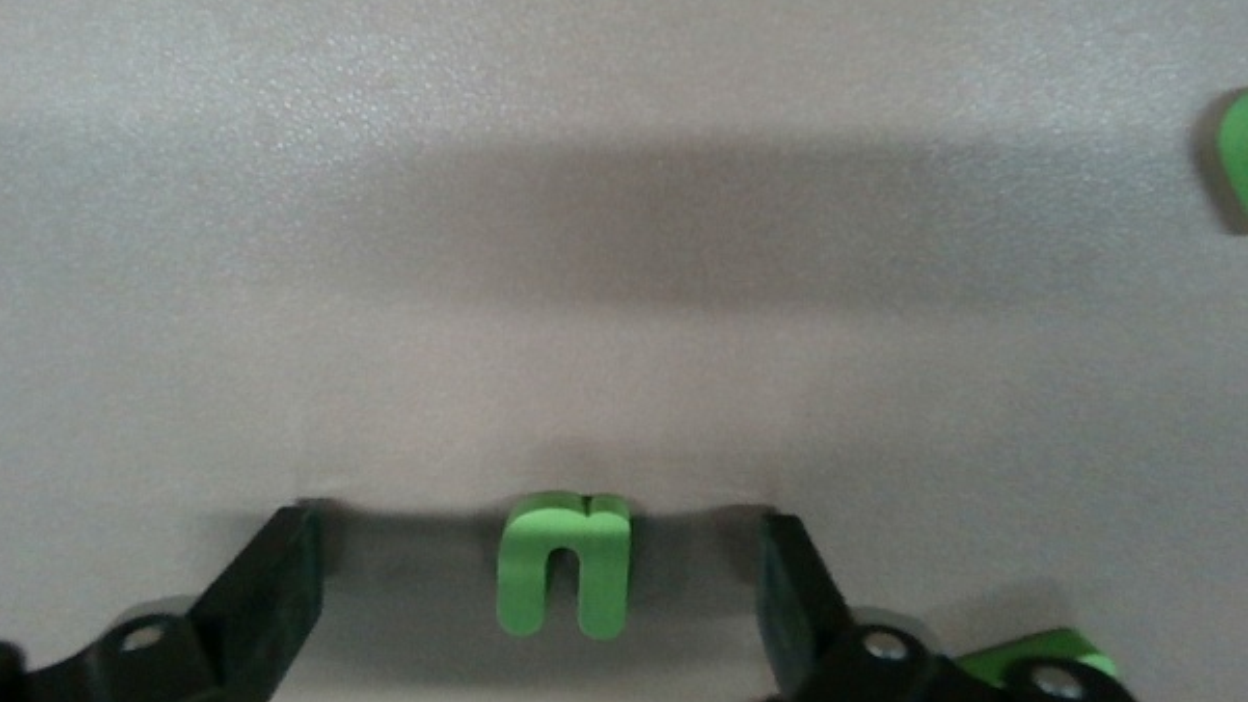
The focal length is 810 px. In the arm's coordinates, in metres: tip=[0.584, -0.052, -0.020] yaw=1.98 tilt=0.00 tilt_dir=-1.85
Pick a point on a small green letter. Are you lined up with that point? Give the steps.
Small green letter: pixel (549, 522)
Where the gripper would land: (539, 556)
Error right in the image ≈ 0.004 m
Error up in the image ≈ 0.016 m
Image right, in the arm's axes = (cos(yaw), sin(yaw)) = (cos(1.98), sin(1.98)) = (-0.398, 0.917)
Image up, in the arm's axes = (-sin(yaw), cos(yaw)) = (-0.917, -0.398)
Move = error right · image right + error up · image up = 0.004 · (-0.398, 0.917) + 0.016 · (-0.917, -0.398) = (-0.016, -0.003) m
Target = tip + move = (0.584, -0.052) + (-0.016, -0.003) = (0.568, -0.055) m
Length of the move = √((-0.016)² + (-0.003)²) = 0.016 m
Lined up (within 0.02 m)? 0.016 < 0.02, so yes
